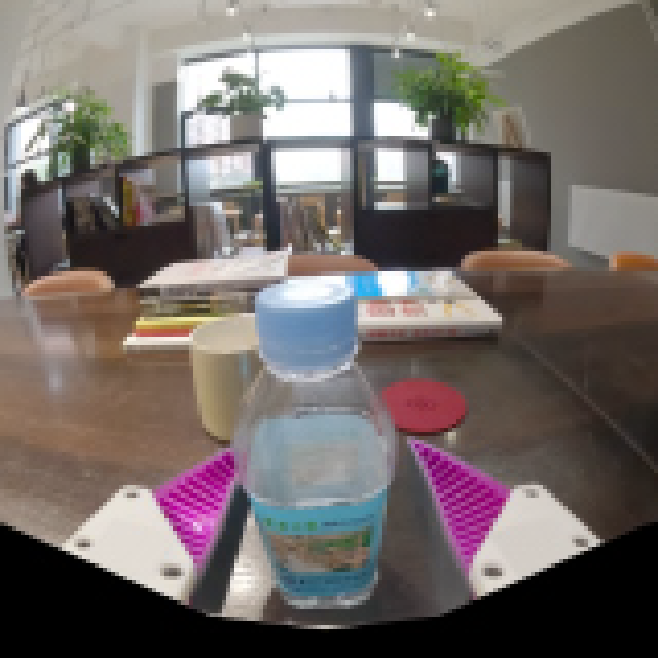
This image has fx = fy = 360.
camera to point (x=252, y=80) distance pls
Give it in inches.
roughly 56.5 inches
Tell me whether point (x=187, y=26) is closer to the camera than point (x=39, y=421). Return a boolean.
false
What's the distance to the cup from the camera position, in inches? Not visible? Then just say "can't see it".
roughly 10.7 inches
